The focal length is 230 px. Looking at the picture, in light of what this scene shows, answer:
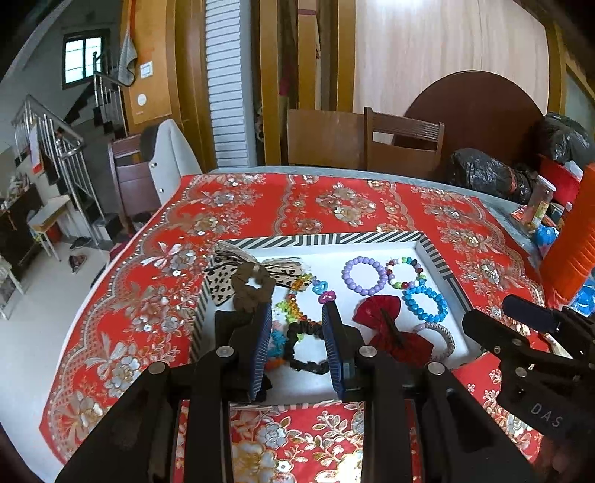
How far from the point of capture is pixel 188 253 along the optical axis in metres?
0.36

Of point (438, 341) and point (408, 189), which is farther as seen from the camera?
point (408, 189)

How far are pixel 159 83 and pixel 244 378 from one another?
4.176ft

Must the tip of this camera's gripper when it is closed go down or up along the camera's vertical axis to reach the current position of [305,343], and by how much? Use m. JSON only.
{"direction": "down", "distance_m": 0.070}

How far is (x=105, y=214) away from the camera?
1614 millimetres

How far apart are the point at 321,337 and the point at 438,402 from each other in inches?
7.75

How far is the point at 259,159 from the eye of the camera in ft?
4.07

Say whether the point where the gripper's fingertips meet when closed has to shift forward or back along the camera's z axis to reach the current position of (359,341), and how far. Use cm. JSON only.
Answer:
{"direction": "back", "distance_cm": 4.6}

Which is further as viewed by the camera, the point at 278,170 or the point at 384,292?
the point at 278,170

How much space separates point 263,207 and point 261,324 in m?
0.39

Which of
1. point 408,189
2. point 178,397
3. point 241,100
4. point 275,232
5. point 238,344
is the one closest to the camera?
point 178,397

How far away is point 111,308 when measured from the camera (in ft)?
0.85

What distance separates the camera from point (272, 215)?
1.446 feet

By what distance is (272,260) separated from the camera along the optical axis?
31.0cm

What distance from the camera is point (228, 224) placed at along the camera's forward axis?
41.8 cm

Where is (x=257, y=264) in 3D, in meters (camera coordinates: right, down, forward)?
(-0.053, 0.019, 0.294)

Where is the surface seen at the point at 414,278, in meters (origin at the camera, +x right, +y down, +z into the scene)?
(0.174, 0.043, 0.308)

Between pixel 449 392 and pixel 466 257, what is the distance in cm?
39.9

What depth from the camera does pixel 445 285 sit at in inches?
10.99

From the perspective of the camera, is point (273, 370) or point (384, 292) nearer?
point (273, 370)

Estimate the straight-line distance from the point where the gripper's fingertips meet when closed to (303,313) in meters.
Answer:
0.14

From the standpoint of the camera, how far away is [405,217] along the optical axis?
0.44 meters

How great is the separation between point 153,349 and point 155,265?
162 millimetres

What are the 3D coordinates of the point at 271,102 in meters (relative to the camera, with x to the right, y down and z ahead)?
(-0.123, -0.690, 0.907)

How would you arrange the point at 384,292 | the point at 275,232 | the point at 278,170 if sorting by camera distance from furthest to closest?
the point at 278,170 > the point at 275,232 > the point at 384,292

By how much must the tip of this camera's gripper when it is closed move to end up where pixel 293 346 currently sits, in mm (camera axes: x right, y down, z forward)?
(-5, 66, 92)

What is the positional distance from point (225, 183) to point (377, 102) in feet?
2.99
